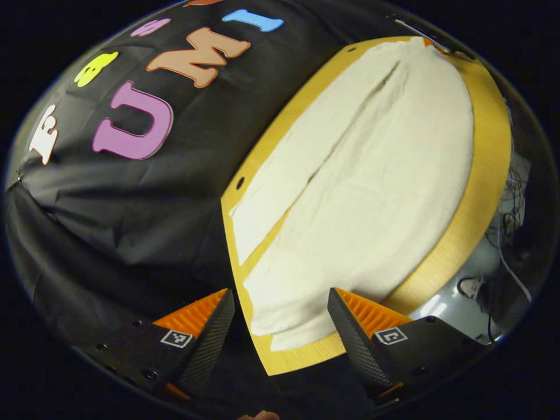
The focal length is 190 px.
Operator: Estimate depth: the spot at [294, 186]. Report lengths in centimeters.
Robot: The spot at [294, 186] sits about 37.1 cm away.
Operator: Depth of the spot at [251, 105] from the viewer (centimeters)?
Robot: Estimated at 61.9 cm.
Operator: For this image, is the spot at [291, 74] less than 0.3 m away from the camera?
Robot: no
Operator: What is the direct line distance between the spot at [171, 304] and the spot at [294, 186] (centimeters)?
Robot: Somewhere around 63.2 cm.
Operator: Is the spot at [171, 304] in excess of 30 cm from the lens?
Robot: yes
